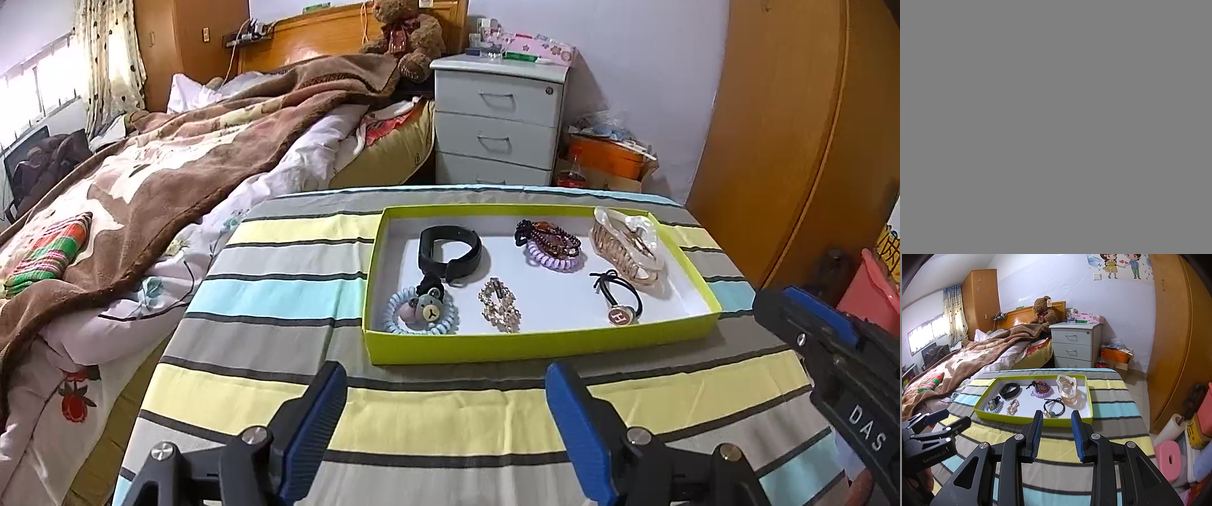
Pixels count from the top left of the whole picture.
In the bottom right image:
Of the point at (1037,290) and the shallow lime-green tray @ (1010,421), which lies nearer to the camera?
Looks like the shallow lime-green tray @ (1010,421).

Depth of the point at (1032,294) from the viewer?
Its depth is about 139 centimeters.

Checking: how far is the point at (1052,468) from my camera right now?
I'd say 16 centimeters.

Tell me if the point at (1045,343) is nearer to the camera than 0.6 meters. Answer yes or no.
no

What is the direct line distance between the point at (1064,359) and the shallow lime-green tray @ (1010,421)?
approx 96 centimeters

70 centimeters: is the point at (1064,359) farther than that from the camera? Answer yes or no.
yes

